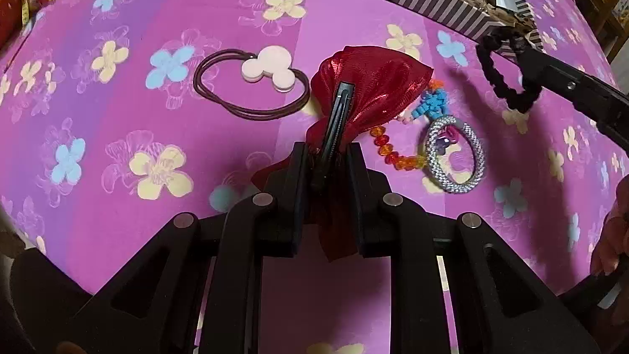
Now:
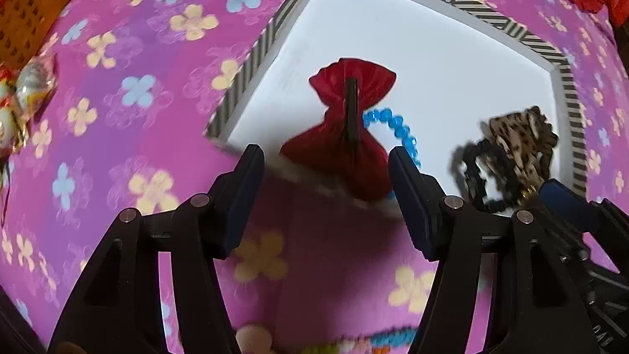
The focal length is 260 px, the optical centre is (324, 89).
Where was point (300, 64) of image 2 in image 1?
out of view
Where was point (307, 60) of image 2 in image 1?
out of view
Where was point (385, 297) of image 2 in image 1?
[383, 41]
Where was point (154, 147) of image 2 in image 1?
out of view
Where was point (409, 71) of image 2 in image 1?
out of view
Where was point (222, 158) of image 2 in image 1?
out of view
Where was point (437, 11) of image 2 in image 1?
out of view
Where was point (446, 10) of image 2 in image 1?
out of view
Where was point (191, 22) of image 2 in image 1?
out of view
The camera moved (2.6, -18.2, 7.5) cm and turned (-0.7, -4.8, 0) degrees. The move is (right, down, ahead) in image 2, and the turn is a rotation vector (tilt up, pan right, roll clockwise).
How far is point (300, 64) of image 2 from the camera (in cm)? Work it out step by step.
In image 1: out of view, so can't triangulate
Depth by eye ≈ 21.0 cm
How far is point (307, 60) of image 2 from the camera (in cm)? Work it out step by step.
In image 1: out of view, so can't triangulate
Depth by eye ≈ 21.2 cm
